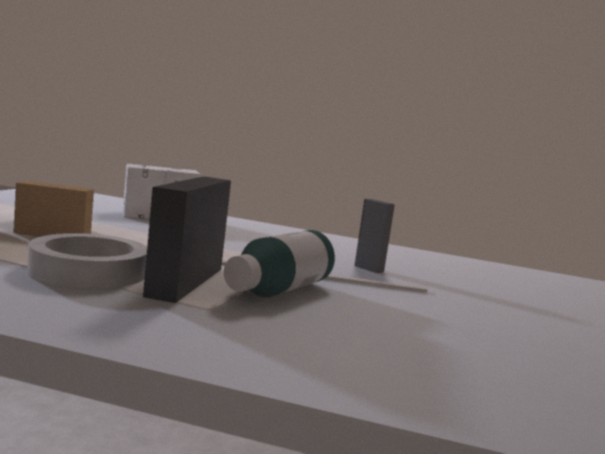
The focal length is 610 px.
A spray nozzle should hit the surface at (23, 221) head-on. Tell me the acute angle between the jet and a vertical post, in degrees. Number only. 90
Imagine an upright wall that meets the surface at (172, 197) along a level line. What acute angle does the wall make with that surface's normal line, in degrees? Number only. 90
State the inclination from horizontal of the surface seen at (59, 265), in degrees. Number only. 90
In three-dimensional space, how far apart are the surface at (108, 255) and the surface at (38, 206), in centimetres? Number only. 12.4
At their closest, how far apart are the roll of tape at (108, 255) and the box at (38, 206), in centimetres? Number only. 6.6
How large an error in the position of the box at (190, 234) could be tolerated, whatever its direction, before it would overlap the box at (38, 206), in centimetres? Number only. 13.4
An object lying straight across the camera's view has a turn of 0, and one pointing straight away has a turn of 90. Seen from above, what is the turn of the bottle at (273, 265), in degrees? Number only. 59
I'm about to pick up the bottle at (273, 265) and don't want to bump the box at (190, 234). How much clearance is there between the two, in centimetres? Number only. 2.8
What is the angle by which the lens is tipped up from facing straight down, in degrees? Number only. 80
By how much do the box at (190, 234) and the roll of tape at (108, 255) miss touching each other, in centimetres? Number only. 2.0
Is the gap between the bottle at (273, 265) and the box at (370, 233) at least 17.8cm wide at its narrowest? no
